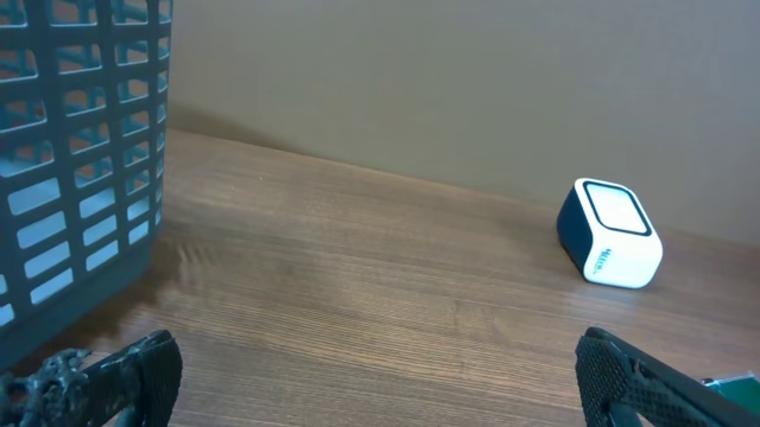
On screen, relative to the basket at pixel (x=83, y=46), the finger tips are lower.
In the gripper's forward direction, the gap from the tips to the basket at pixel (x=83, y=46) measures 157 millimeters.
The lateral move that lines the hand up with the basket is 163 millimeters left.
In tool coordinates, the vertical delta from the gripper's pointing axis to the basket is 63 millimeters up.
